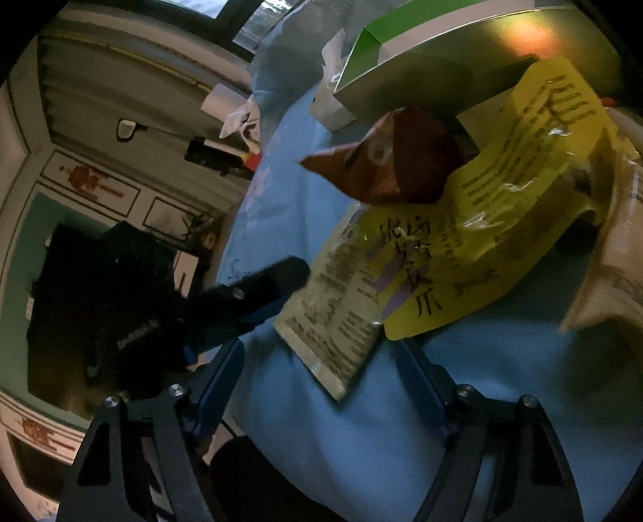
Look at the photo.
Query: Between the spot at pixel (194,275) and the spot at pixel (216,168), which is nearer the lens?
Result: It's the spot at pixel (216,168).
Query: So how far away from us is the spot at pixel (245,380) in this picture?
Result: About 20.5 cm.
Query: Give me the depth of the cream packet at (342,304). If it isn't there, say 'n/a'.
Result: 14.3 cm or so.
